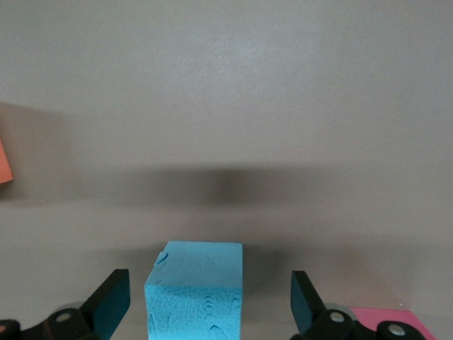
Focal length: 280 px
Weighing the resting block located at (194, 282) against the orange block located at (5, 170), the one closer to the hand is the resting block.
